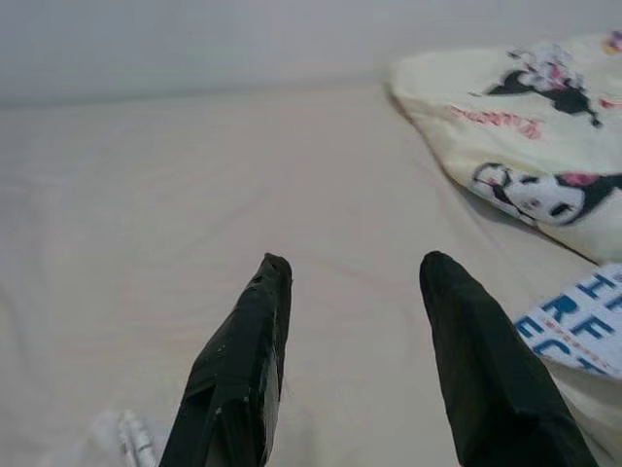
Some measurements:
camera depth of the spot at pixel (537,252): 21 in
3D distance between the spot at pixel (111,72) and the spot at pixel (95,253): 19 in
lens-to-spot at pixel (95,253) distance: 22 in
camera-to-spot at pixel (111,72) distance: 33 in
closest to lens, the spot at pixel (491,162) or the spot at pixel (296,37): the spot at pixel (491,162)
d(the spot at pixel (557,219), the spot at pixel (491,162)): 5 in
